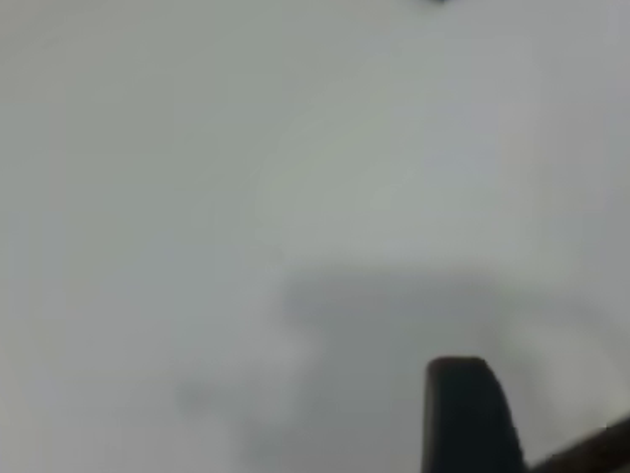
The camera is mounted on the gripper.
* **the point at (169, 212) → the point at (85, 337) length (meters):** 0.07
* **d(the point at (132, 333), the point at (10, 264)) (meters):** 0.06
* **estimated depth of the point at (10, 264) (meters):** 0.47
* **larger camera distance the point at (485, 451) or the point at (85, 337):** point at (85, 337)
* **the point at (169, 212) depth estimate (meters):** 0.47
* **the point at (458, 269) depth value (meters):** 0.46
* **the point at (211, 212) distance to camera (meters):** 0.47
